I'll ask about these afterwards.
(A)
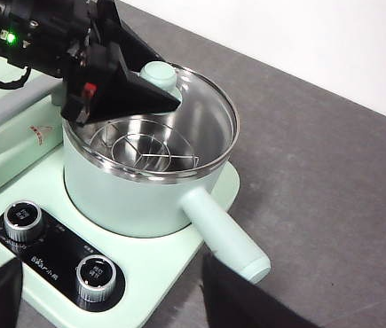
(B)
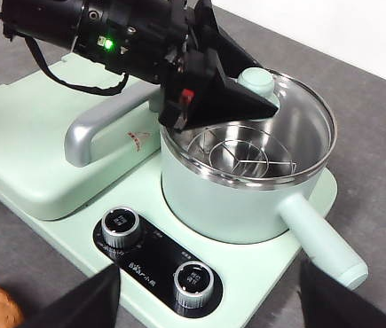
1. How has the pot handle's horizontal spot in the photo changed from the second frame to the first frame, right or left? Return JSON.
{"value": "left"}
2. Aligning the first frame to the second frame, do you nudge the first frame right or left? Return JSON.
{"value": "right"}
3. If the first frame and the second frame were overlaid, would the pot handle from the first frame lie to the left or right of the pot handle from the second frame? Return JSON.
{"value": "left"}
